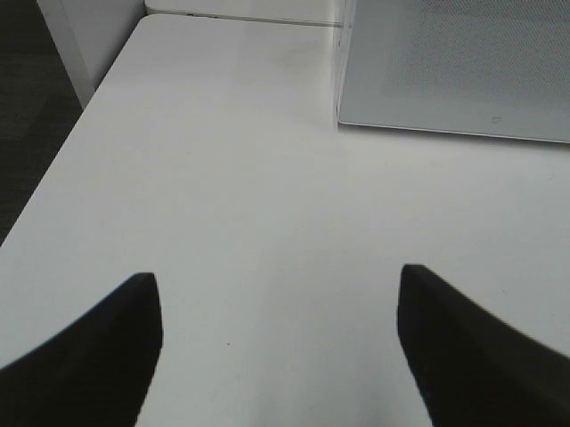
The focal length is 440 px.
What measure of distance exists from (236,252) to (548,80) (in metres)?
0.35

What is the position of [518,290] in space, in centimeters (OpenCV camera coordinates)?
(21.0, 8.6, 39.6)

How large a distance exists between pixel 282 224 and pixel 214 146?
0.14 m

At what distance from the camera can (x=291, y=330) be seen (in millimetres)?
373

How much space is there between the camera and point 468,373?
8.4cm

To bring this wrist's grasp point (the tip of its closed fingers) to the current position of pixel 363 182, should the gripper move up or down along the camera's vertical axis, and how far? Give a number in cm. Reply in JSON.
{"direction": "up", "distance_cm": 4.4}

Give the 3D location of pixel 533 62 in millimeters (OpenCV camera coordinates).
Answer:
(242, -128, 430)

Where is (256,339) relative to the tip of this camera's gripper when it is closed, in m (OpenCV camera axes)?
(-0.022, 0.089, 0.247)

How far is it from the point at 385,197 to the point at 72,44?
0.42 m

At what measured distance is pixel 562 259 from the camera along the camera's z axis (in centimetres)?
41.6

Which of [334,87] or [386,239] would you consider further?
[334,87]

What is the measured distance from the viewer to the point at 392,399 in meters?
0.34

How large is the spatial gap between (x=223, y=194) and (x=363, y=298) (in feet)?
0.59

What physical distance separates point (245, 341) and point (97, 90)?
40.0 cm

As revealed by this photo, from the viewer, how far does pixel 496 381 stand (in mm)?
73

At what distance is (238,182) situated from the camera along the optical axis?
481mm

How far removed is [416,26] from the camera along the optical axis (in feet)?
1.36

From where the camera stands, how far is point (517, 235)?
434 mm

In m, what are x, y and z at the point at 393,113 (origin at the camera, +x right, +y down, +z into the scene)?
(0.124, -0.091, 0.499)

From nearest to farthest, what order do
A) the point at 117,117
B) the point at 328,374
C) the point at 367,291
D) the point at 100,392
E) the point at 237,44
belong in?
the point at 100,392, the point at 328,374, the point at 367,291, the point at 117,117, the point at 237,44

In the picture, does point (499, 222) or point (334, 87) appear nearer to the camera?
point (499, 222)

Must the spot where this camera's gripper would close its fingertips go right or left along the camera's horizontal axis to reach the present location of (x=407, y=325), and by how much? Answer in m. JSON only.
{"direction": "right", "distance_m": 0.032}

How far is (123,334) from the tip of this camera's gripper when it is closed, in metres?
0.04

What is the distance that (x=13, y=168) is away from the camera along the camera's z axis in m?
1.33

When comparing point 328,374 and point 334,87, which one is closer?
point 328,374

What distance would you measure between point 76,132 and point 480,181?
468 mm

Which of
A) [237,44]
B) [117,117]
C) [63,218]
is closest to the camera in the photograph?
[63,218]
